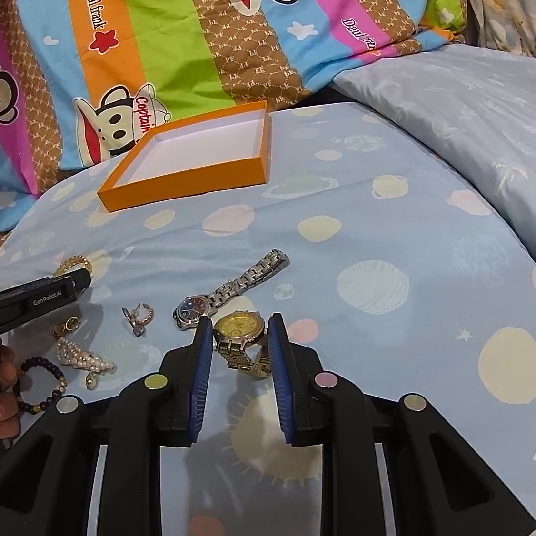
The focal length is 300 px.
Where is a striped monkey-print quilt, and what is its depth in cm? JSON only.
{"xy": [168, 28], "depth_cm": 48.7}
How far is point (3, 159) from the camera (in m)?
0.54
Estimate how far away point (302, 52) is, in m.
0.49
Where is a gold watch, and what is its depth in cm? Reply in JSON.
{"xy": [239, 328], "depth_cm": 12.6}
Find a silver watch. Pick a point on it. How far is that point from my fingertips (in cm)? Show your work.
Where the fingertips would meet: pixel (243, 334), depth ≈ 12.9 cm
Silver watch: pixel (225, 292), depth ≈ 20.7 cm
Ahead = object depth - fingertip depth = 20.7 - 12.9 = 7.8 cm
Right of the fingertips ≈ -1.2 cm
Down from the fingertips ≈ -0.9 cm
Distance = √(ahead² + right² + down²) = √(7.8² + (-1.2)² + (-0.9)²) = 7.9 cm
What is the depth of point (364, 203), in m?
0.24
